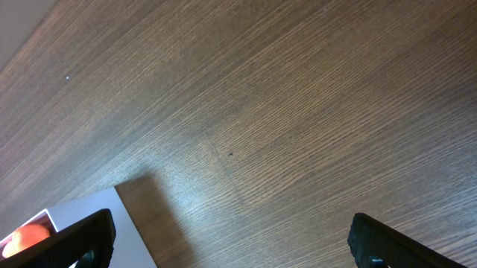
the orange toy at (x=30, y=234) forward offset from the fingertips along the tool axis - 12.3 centimeters
the orange toy at (x=30, y=234) left/right of gripper - Left
the orange toy at (x=30, y=234) vertical alignment error from the tool axis, hand camera - Down: 14.3 centimeters
